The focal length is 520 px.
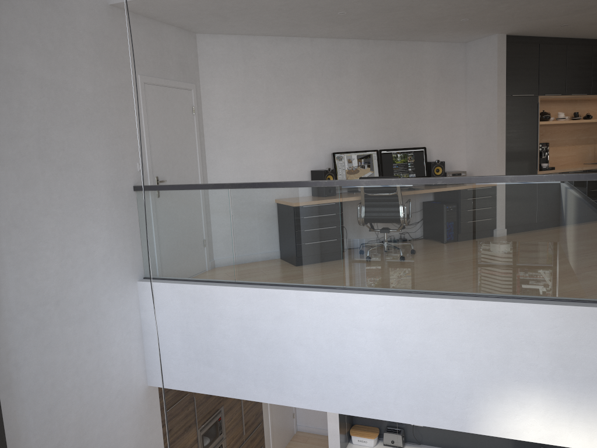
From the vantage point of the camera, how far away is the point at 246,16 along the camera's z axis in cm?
520

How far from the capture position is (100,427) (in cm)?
447

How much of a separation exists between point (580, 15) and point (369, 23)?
247 cm

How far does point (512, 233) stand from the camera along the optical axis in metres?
3.71

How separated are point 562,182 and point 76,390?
4.04 m

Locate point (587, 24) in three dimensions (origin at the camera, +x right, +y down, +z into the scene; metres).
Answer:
(3.62, -2.50, 6.47)

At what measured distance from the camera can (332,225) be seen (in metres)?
4.21

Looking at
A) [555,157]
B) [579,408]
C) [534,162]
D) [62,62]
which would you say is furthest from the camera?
[555,157]

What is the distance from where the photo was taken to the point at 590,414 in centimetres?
361

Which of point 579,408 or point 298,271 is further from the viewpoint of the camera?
point 298,271

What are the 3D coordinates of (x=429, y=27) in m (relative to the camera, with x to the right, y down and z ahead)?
(1.56, -2.34, 6.18)

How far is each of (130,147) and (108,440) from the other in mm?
2632

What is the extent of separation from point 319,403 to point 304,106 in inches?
143

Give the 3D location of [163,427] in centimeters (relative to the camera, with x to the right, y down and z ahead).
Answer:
(-138, 209, 530)

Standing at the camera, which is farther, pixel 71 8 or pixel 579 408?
pixel 71 8

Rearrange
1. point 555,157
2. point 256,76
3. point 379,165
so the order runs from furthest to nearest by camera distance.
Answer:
point 555,157, point 379,165, point 256,76

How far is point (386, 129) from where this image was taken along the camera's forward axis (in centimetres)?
695

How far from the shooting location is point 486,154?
717 cm

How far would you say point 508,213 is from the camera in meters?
3.70

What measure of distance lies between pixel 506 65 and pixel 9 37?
5.86 m

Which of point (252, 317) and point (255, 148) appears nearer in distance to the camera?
point (252, 317)

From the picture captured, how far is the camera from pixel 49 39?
396 cm

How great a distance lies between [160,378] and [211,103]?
3.07 m
